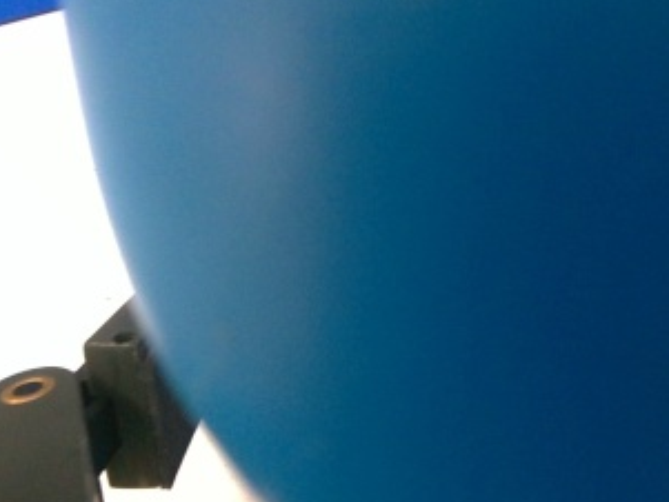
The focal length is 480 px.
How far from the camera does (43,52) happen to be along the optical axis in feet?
1.078

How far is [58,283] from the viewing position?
0.203m

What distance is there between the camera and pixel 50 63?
0.319m

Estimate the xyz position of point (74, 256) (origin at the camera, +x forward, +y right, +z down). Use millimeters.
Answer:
(213, -113, 2)

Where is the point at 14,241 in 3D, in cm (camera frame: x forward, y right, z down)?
(21.9, -14.3, -0.4)

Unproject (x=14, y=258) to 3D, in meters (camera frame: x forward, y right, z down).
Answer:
(0.212, -0.138, 0.003)

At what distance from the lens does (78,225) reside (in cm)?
22.4

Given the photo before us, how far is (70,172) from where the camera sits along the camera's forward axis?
24.8 centimetres

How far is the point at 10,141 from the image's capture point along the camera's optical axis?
26.7cm

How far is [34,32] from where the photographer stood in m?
0.347

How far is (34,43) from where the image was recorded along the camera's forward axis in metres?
0.336

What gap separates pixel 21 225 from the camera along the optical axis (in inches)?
8.86
